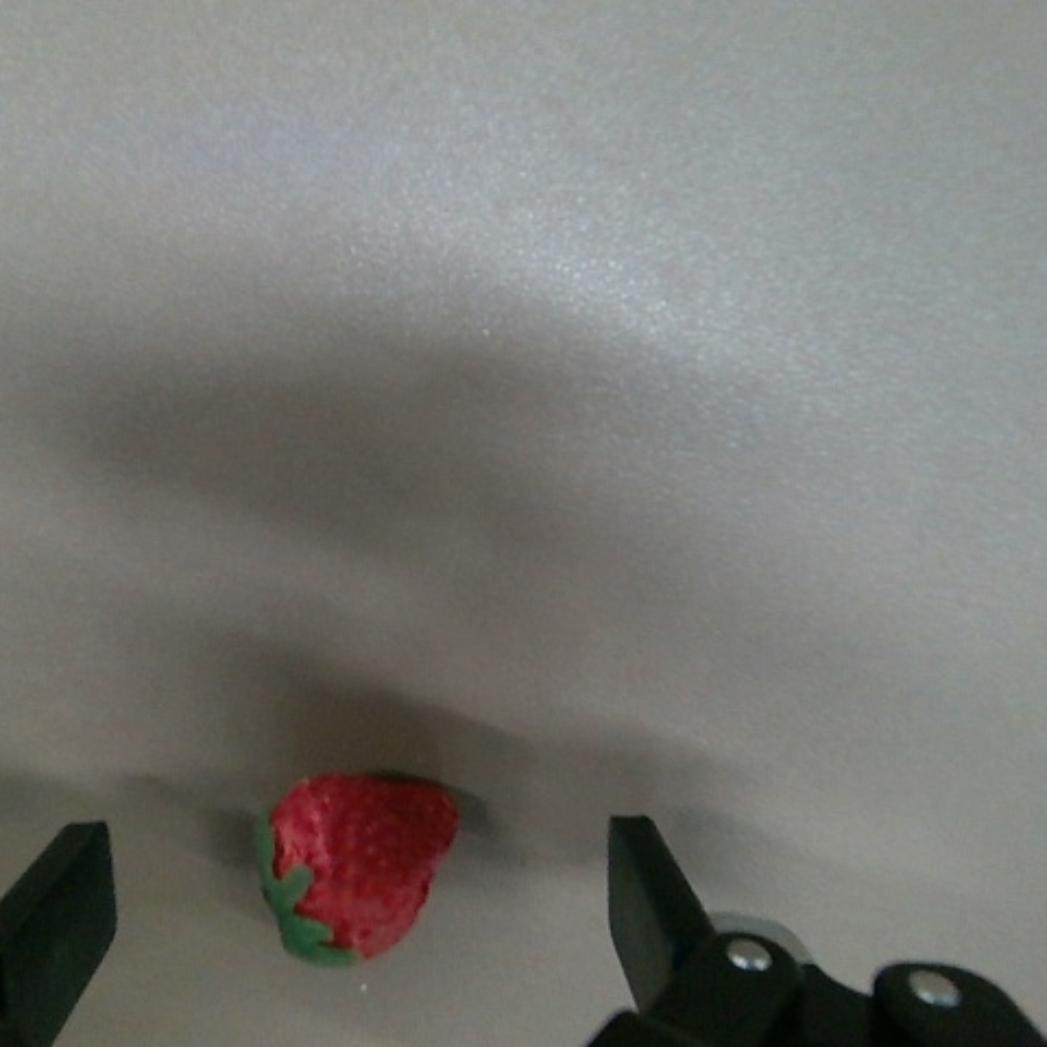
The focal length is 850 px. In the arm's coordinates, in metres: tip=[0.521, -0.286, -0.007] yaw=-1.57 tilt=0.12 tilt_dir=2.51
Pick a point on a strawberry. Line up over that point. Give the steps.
Strawberry: pixel (352, 849)
Where the gripper would land: (362, 834)
Gap right in the image ≈ 0.001 m
Gap up in the image ≈ 0.011 m
Image right, in the arm's axes = (cos(yaw), sin(yaw)) = (cos(-1.57), sin(-1.57)) = (0.001, -1.000)
Image up, in the arm's axes = (-sin(yaw), cos(yaw)) = (1.000, 0.001)
Move = gap right × image right + gap up × image up = 0.001 × (0.001, -1.000) + 0.011 × (1.000, 0.001) = (0.011, -0.001) m
Goal = tip + move = (0.521, -0.286) + (0.011, -0.001) = (0.532, -0.287) m
Length of the move = √(0.011² + (-0.001)²) = 0.011 m
Lined up before the move (within 0.02 m)? 0.011 < 0.02, so yes
